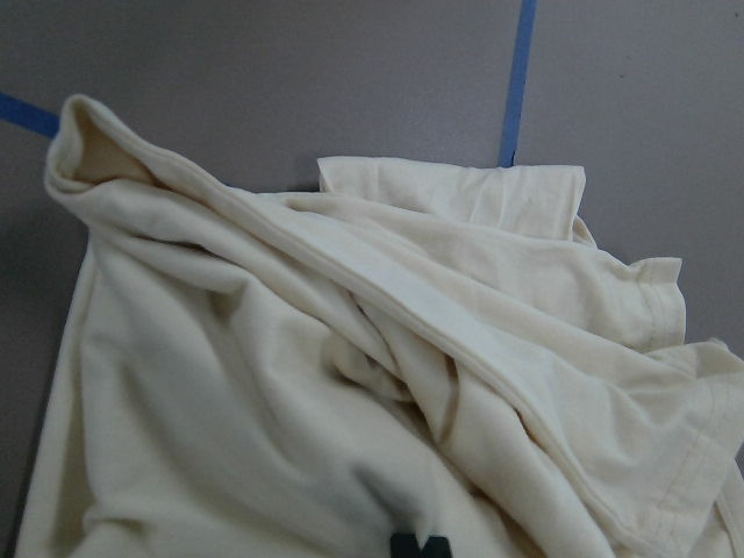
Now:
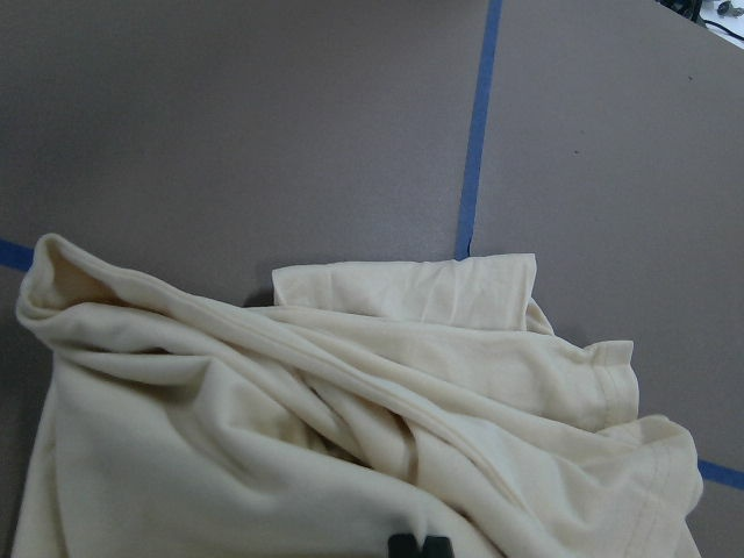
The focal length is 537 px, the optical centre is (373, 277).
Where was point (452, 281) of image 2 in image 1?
[500, 187]
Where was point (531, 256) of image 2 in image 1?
[580, 168]
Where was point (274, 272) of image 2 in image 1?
[320, 160]
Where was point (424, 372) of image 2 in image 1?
[473, 272]
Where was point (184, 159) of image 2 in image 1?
[225, 43]
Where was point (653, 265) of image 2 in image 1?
[696, 194]
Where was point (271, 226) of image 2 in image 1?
[314, 117]
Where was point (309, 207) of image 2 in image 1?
[353, 103]
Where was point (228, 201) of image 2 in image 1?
[270, 89]
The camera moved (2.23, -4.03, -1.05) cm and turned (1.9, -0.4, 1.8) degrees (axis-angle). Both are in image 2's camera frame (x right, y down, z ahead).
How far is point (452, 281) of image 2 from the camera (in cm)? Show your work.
Match in image 1: (500, 187)
Lens distortion: small
Corrected for the turn = (500, 187) rotated by (-1.9, 0.4, -1.8) degrees = (501, 201)
Shift in y = 201 − 281 = -80 px
Pixels from centre = 201 − 277 = -76 px
Depth = (focal length × move down − pixels from centre × move ahead) / shift = (537 × (-4.03) − (-76) × (-1.05)) / (-80) = (-2164.11 − 79.8) / (-80) = -2243.91 / (-80) = 28.0 cm
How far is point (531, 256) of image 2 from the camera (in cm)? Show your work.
Match in image 1: (580, 168)
Lens distortion: small
Corrected for the turn = (580, 168) rotated by (-1.9, 0.4, -1.8) degrees = (580, 180)
Shift in y = 180 − 256 = -76 px
Pixels from centre = 180 − 277 = -97 px
Depth = (focal length × move down − pixels from centre × move ahead) / shift = (537 × (-4.03) − (-97) × (-1.05)) / (-76) = (-2164.11 − 101.85) / (-76) = -2265.96 / (-76) = 29.8 cm
